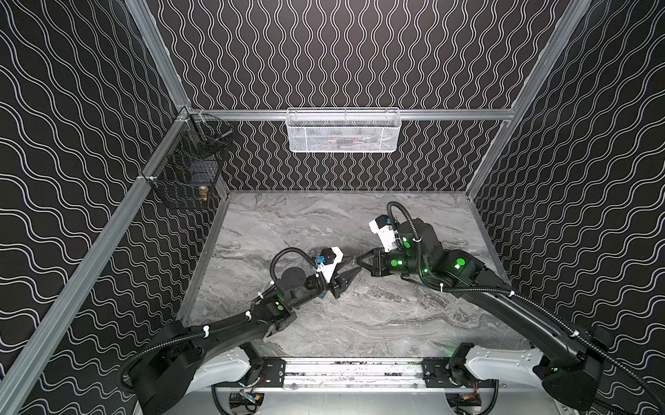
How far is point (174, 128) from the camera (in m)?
0.87
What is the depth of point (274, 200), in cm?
119.2
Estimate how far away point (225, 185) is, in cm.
122.9
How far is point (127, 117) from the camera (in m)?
0.68
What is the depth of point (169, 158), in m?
0.79
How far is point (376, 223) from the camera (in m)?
0.64
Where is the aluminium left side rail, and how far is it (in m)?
(105, 236), 0.592 m
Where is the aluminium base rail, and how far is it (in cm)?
(321, 373), 77.1 cm
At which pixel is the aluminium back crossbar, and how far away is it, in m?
(195, 113), 0.922 m
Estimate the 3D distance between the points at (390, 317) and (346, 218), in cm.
44.5
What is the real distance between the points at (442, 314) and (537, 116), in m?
0.73
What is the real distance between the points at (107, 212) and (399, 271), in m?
0.70
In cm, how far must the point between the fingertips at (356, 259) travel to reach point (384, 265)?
10.4
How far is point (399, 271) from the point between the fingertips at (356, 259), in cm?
13.6
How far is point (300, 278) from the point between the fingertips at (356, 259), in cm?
17.2
